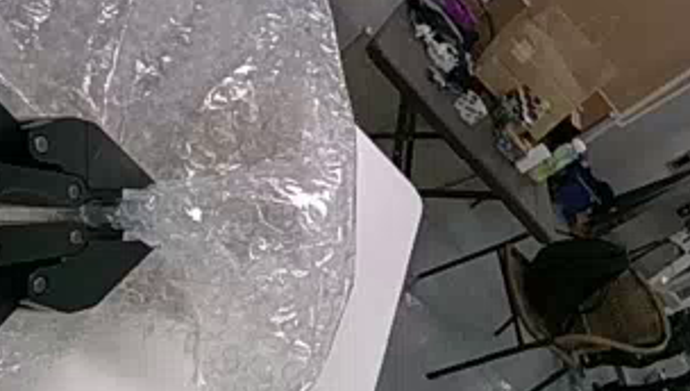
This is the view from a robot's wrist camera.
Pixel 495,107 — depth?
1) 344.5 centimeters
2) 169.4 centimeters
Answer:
2
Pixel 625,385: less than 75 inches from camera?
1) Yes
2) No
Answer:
2
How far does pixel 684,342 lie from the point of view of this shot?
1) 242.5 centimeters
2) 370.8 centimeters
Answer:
1
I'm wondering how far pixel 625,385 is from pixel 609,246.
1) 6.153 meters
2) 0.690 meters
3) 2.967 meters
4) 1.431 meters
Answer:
4
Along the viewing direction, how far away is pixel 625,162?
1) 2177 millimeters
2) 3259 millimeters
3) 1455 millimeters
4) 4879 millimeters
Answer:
4
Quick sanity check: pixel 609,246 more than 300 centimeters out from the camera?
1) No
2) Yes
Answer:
1
